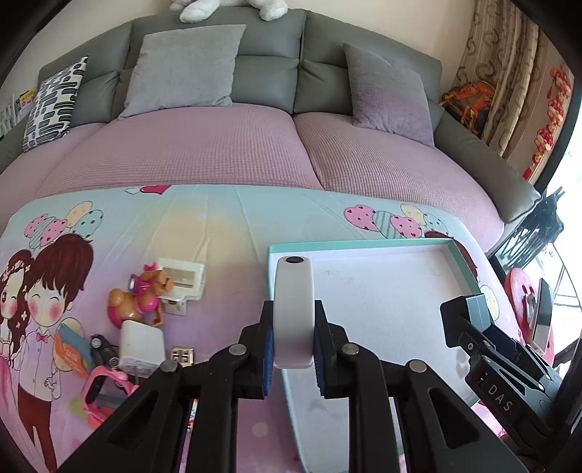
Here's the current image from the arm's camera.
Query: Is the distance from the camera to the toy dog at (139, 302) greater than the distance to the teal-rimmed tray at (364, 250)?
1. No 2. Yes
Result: 1. No
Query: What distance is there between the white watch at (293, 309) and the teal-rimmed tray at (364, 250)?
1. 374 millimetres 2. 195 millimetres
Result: 2. 195 millimetres
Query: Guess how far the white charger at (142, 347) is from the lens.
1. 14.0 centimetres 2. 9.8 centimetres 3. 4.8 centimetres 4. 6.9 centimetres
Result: 1. 14.0 centimetres
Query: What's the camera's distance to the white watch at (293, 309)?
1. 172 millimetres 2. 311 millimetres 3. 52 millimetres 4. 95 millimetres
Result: 4. 95 millimetres
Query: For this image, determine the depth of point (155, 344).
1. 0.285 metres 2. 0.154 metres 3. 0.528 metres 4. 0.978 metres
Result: 2. 0.154 metres
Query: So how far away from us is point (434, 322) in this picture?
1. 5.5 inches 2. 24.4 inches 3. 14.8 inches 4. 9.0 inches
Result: 4. 9.0 inches
